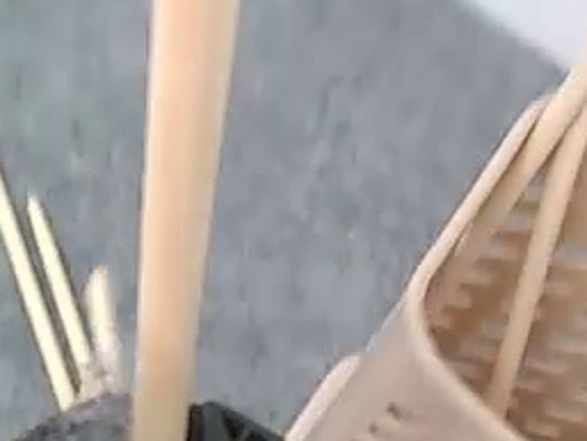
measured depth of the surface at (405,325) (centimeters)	20
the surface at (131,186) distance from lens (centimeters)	36
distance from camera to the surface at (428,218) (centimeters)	38
